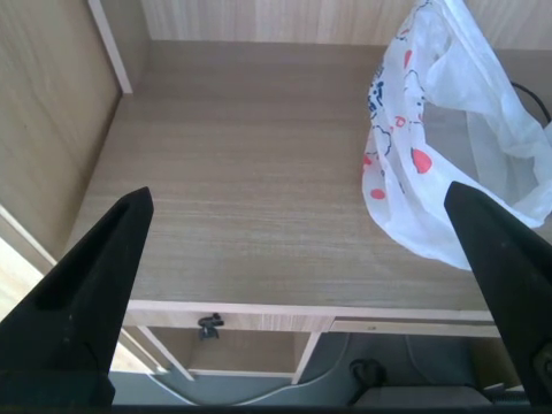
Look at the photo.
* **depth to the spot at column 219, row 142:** 20.6 in.
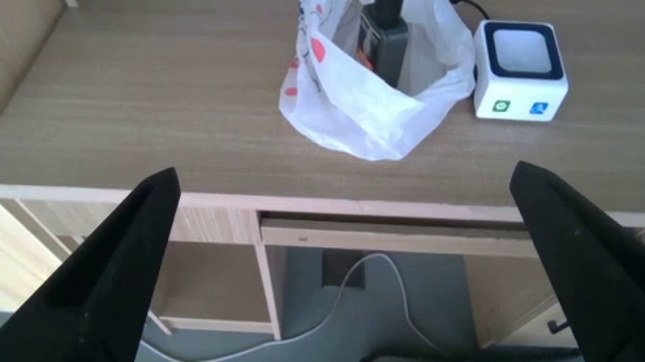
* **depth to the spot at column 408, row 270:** 46.5 in.
